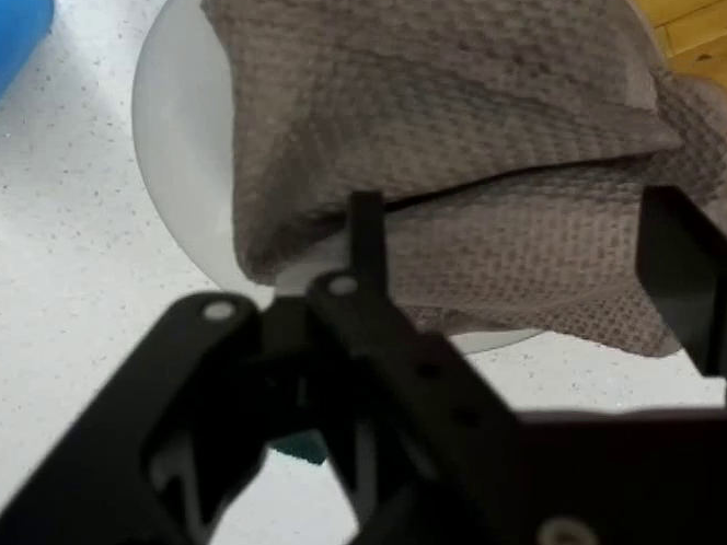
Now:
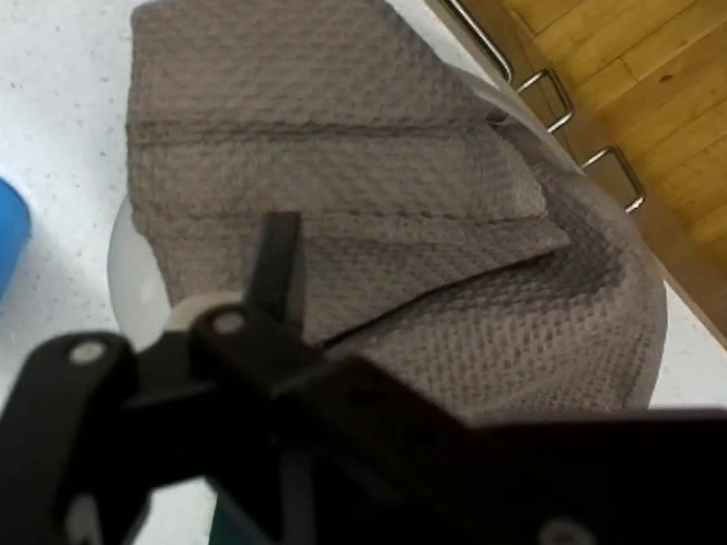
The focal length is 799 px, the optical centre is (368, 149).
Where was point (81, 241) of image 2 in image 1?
[103, 49]
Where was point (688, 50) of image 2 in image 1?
out of view
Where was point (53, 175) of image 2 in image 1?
out of view
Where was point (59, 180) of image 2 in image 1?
out of view
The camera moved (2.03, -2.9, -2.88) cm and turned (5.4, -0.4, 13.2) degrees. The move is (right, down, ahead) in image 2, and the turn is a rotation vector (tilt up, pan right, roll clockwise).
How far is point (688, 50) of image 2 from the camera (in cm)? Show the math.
Same point in image 1: out of view, so can't triangulate
Depth ~ 128.3 cm
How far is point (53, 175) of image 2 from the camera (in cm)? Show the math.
Same point in image 1: out of view, so can't triangulate
Depth ~ 39.8 cm
